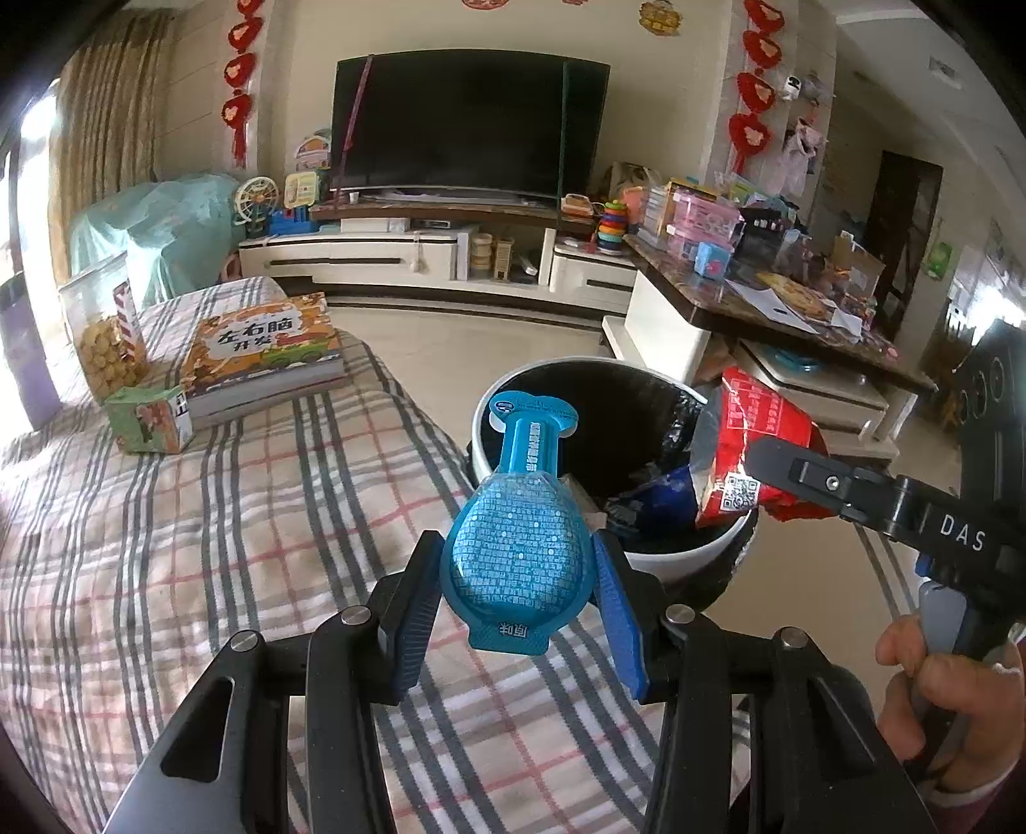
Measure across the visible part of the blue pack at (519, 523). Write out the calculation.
True size ≈ 4.1 cm
Endpoints: (459, 513), (592, 536)
Size in pixels = √((592 - 459)² + (536 - 513)²) = 135 px
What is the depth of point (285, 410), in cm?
27.1
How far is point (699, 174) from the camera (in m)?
1.452
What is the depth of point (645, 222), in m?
1.161
